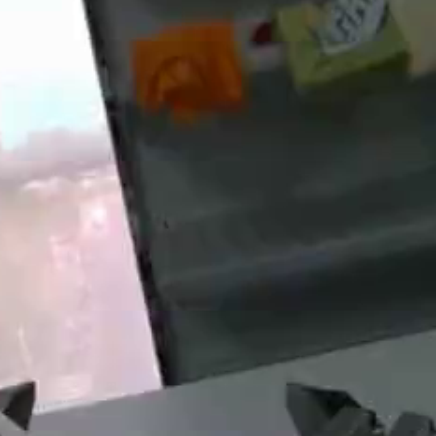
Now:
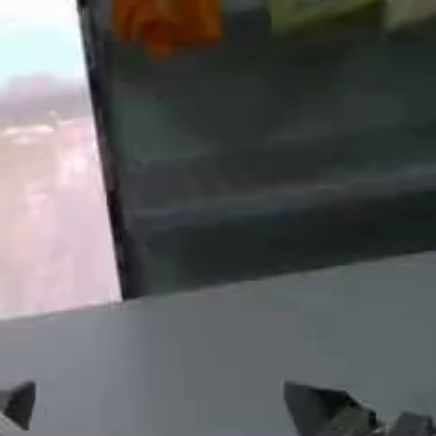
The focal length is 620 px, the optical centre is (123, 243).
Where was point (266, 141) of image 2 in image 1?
[294, 192]
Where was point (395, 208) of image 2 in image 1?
[432, 252]
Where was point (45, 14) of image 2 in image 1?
[66, 81]
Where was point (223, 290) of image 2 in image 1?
[273, 371]
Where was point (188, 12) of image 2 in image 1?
[209, 76]
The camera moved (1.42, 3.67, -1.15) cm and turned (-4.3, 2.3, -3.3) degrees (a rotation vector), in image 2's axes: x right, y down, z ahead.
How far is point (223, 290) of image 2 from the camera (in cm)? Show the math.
In image 1: (273, 371)
Lens distortion: small
Without the rotation = (273, 371) rotated by (4.3, -2.3, 3.3) degrees = (239, 330)
Disparity in y = 330 - 290 = 40 px
Pixels from centre = 330 - 243 = 87 px
Depth = (focal length · move down - pixels from centre · move ahead) / disparity = (620 · 3.67 - 87 · (-1.15)) / 40 = (2275.4 - (-100.05)) / 40 = 2375.45 / 40 = 59.4 cm
